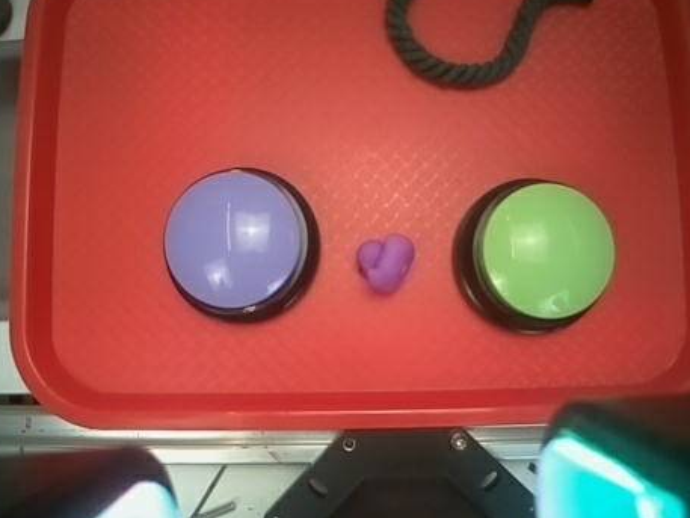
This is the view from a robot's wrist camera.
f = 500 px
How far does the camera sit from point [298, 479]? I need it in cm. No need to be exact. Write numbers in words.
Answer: Twenty-five centimetres
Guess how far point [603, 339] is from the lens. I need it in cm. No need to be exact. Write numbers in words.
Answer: Twenty-eight centimetres
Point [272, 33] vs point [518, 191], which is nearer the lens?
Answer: Point [518, 191]
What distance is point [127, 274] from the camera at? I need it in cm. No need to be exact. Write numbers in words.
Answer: Twenty-nine centimetres
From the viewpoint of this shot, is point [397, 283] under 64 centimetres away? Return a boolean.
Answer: True
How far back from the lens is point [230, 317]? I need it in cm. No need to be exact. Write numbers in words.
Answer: Twenty-seven centimetres
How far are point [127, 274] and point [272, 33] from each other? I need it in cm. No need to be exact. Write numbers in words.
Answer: Seventeen centimetres
